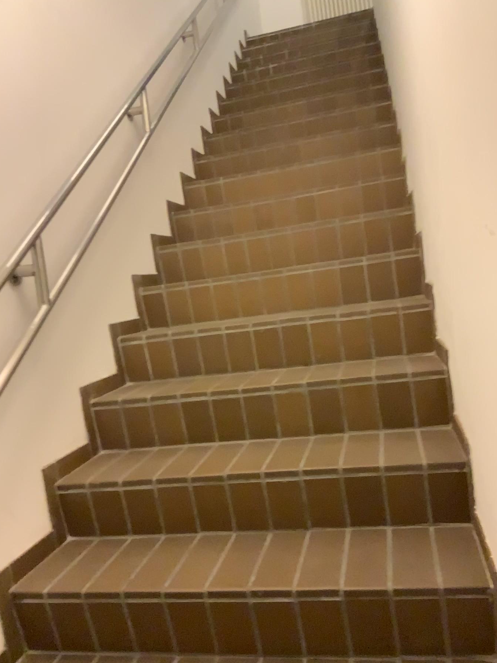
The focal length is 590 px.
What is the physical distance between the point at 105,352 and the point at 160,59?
177 centimetres

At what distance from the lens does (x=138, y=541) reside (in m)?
1.68

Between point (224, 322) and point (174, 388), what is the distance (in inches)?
13.5

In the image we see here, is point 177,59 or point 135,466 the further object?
point 177,59

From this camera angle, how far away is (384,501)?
61.8 inches

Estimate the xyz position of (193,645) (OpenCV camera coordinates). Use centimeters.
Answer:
(-13, 76, 143)

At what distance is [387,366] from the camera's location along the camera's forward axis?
1.86 meters

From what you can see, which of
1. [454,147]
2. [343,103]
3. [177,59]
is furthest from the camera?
[343,103]

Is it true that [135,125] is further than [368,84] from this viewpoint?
No

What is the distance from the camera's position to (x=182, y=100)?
3.42m

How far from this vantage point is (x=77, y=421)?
6.43 ft

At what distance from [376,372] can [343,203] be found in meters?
1.21

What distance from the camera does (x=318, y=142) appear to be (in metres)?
3.45

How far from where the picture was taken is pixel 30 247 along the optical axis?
1.79 meters

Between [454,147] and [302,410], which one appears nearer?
[454,147]

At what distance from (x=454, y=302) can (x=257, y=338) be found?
892 mm

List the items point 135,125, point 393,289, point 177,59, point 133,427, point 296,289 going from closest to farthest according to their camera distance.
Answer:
point 133,427
point 393,289
point 296,289
point 135,125
point 177,59

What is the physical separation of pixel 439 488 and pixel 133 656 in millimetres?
877

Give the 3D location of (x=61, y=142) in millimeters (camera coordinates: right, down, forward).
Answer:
(-641, -647, 2038)

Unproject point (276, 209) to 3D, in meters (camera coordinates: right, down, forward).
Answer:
(0.14, -0.60, 2.88)

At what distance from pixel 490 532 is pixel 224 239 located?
6.37 ft

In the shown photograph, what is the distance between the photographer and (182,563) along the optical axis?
1.52m

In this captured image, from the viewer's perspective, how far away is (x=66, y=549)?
5.52 feet
